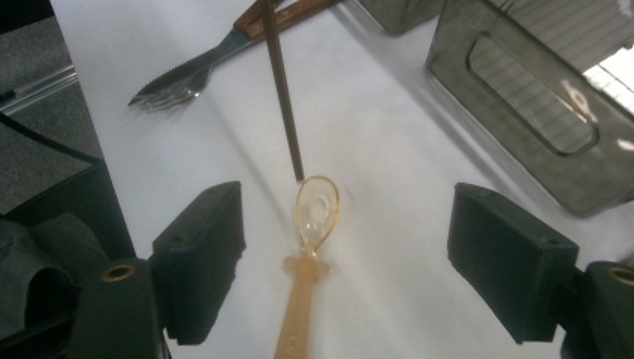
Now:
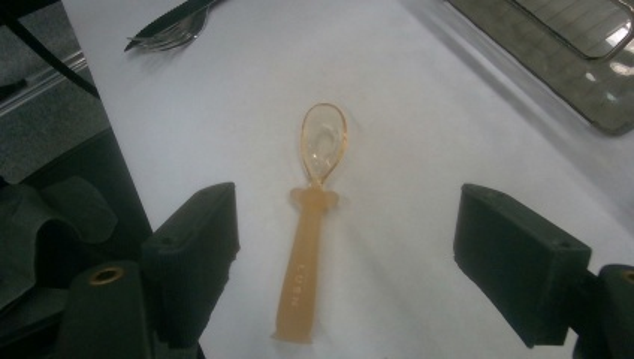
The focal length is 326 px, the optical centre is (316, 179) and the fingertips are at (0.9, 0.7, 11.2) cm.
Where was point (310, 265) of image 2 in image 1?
[301, 336]
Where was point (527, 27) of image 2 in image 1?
[503, 113]
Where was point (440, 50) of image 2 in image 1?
[427, 123]
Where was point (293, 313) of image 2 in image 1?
out of view
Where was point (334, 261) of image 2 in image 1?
[323, 329]
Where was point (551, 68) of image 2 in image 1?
[525, 150]
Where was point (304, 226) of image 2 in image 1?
[296, 295]
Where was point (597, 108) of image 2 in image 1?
[566, 191]
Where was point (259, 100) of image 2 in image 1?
[256, 164]
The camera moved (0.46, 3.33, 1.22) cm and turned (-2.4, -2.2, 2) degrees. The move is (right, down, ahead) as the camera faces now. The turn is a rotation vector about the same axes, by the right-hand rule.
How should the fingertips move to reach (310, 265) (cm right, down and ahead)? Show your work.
Same point in image 1: (301, 336)
Lens distortion: small
With the camera's turn undone = (301, 336) rotated by (2.4, 2.2, -2) degrees = (319, 320)
Shift in y = 320 - 265 = 55 px
Pixels from centre = 320 - 179 = 141 px
Depth = (focal length * move down - pixels from centre * move ahead) / shift = (326 * 3.33 - 141 * 1.22) / 55 = (1085.58 - 172.02) / 55 = 913.56 / 55 = 16.6 cm
Right of the camera = (x - centre x) * depth / focal length = (310 - 316) * 16.6 / 326 = -0.3 cm
Down from the camera = (y - centre y) * depth / focal length = (265 - 179) * 16.6 / 326 = 4.4 cm
Offset = (right, down, depth) - fingertips = (-0.3, 4.4, 16.6) - (0.9, 0.7, 11.2) = (-1.2, 3.7, 5.4) cm
Is that point where the fingertips would close? no
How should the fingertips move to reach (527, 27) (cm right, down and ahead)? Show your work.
Same point in image 1: (503, 113)
Lens distortion: small
With the camera's turn undone = (503, 113) rotated by (2.4, 2.2, -2) degrees = (519, 90)
Shift in y = 90 - 27 = 63 px
Pixels from centre = 90 - 179 = -89 px
Depth = (focal length * move down - pixels from centre * move ahead) / shift = (326 * 3.33 - (-89) * 1.22) / 63 = (1085.58 - (-108.58)) / 63 = 1194.16 / 63 = 19.0 cm
Right of the camera ≈ 12.4 cm
Down from the camera ≈ -9.0 cm
Offset = (right, down, depth) - fingertips = (12.4, -9.0, 19.0) - (0.9, 0.7, 11.2) = (11.5, -9.7, 7.8) cm
Is that point where the fingertips would close? no
